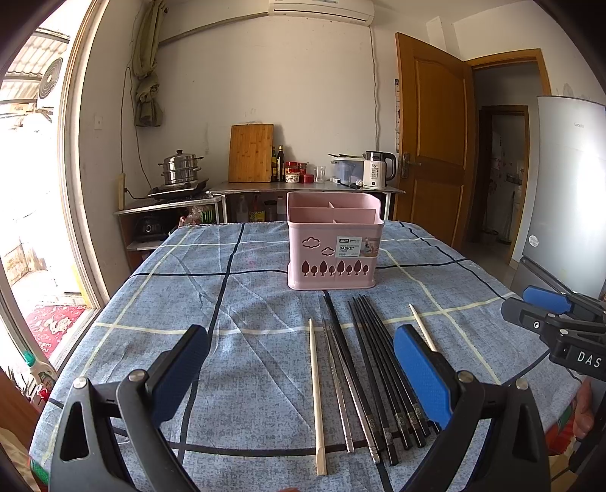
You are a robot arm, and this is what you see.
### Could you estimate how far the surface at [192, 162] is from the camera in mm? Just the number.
1288

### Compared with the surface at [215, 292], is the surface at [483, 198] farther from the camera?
yes

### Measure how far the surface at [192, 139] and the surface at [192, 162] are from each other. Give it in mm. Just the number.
343

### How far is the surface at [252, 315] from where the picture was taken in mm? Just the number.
304

